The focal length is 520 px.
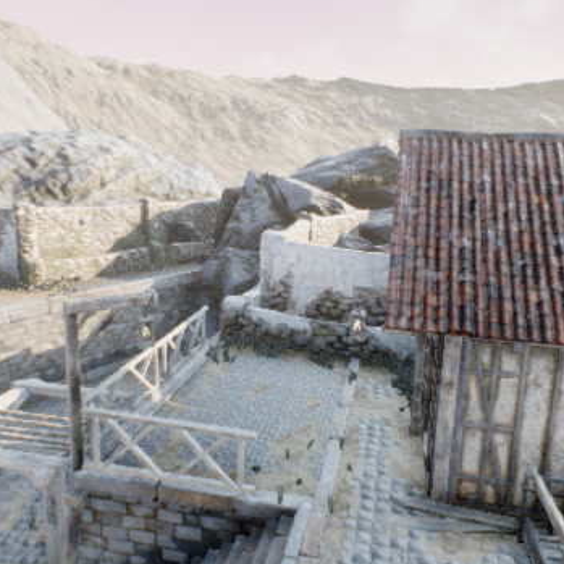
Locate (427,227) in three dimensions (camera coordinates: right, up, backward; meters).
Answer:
(2.50, 0.95, -8.65)

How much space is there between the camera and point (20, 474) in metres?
14.7

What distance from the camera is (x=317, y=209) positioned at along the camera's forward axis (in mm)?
24583

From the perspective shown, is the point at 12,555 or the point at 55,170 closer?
the point at 12,555

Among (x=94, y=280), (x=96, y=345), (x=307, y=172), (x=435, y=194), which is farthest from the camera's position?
(x=307, y=172)

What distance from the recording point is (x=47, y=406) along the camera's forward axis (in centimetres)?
1847

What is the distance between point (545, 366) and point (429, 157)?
426 centimetres

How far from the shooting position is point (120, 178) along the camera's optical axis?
30892mm

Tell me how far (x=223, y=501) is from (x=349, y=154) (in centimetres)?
2694

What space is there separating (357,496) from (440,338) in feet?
9.61

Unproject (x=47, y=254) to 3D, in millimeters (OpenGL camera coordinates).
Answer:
(-9683, 1202, -22024)

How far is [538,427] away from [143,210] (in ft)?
69.9

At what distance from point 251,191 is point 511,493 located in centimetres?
2021

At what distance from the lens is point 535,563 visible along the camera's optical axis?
7.04 metres

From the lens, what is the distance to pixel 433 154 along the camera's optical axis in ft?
31.2

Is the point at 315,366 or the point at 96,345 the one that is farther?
the point at 96,345

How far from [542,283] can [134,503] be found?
24.9ft

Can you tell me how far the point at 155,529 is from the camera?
9.15m

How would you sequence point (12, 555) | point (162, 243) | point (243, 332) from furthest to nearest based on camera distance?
point (162, 243)
point (243, 332)
point (12, 555)

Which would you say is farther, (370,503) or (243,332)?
(243,332)

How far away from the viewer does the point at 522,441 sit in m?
7.86

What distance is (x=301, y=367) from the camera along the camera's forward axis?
543 inches

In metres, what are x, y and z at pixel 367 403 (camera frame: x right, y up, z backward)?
(1.99, -2.74, -11.87)
